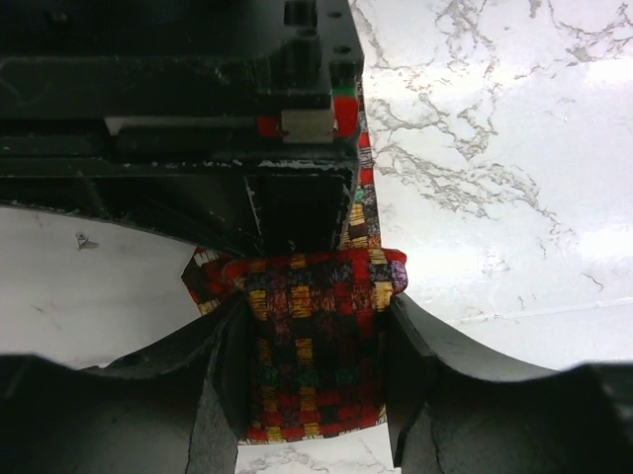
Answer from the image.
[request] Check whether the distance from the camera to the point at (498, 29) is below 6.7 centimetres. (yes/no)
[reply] No.
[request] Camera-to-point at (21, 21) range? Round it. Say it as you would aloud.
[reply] Six centimetres.
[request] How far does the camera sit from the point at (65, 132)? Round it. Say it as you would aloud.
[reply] Seven centimetres.
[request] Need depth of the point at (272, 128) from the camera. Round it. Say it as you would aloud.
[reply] Seven centimetres.
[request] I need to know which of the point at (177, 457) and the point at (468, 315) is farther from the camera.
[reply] The point at (468, 315).
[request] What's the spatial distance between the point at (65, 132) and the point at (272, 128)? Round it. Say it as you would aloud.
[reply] Four centimetres.
